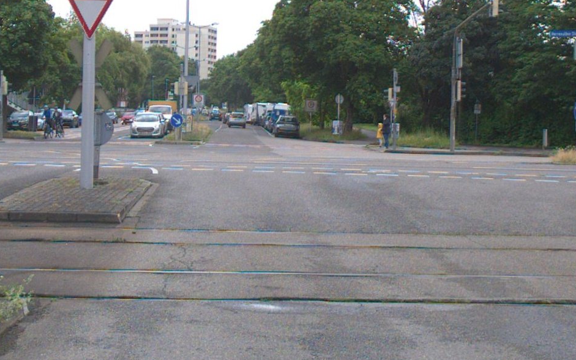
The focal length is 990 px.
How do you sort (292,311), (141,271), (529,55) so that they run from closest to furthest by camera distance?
(292,311) < (141,271) < (529,55)

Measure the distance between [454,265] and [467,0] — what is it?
176 ft

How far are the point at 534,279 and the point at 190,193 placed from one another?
8.63 meters

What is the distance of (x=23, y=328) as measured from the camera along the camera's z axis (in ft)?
22.5

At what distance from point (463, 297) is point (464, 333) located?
1.43 m

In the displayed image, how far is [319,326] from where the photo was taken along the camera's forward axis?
7253 millimetres

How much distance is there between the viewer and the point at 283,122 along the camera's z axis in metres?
72.1

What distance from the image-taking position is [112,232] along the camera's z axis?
1259cm

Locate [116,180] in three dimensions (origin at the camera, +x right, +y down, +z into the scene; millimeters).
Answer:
(-3281, 18, 18811)

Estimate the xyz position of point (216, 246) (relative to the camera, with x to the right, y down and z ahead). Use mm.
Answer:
(-819, 725, 11425)

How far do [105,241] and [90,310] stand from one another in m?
4.10

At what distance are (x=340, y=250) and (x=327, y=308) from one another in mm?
3376

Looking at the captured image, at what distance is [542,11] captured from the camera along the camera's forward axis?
55.1 metres

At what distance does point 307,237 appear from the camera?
1259 centimetres

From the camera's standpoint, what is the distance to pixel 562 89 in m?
55.9

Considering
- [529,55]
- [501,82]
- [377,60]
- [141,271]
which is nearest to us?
[141,271]

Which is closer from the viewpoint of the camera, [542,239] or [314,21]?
[542,239]

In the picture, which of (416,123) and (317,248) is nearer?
(317,248)

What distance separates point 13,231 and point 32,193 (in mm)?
3613

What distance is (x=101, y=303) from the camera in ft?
26.1

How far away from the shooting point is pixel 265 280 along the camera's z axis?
30.3 ft

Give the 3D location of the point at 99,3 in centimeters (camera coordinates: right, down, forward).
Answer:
(-327, -291, 1688)

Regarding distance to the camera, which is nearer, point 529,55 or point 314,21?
point 529,55
